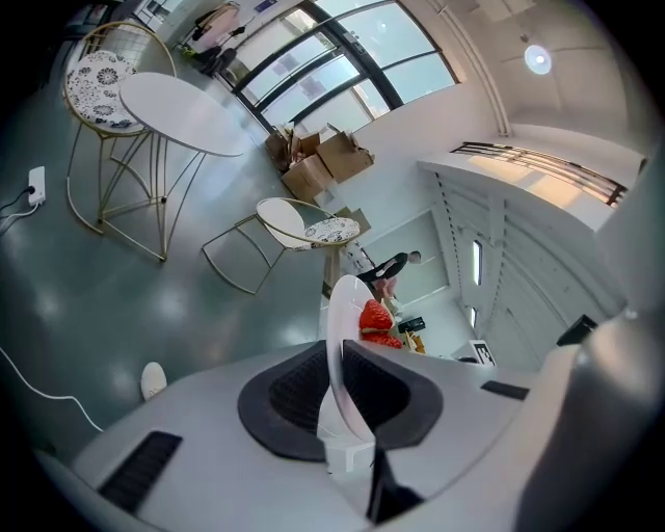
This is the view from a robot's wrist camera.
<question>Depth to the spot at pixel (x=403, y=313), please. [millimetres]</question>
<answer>~6037 mm.</answer>
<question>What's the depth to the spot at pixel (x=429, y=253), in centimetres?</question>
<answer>~441.0 cm.</answer>
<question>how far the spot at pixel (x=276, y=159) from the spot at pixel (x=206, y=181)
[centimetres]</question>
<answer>~174.0 cm.</answer>
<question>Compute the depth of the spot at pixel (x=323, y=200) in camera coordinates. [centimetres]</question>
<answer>~330.5 cm.</answer>
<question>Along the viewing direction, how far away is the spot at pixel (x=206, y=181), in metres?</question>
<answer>~0.991 m.</answer>
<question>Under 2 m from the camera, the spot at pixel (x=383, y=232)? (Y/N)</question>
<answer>N.</answer>
